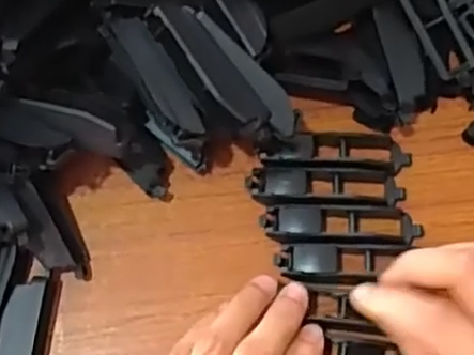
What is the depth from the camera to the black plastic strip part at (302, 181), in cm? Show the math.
Opposite edges: (246, 188), (402, 188)
True size across the view ~ 7.7 cm
Apparent size = 402 - 246 = 156 px
Focal length ~ 710 px
Distance from the camera = focal length * true size / apparent size = 710 * 7.7 / 156 = 35.0 cm
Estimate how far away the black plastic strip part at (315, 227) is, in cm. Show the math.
Opposite edges: (259, 223), (422, 227)
True size across the view ~ 7.9 cm
Apparent size = sqrt((422 - 259)**2 + (227 - 223)**2) = 163 px
Distance from the camera = focal length * true size / apparent size = 710 * 7.9 / 163 = 34.4 cm
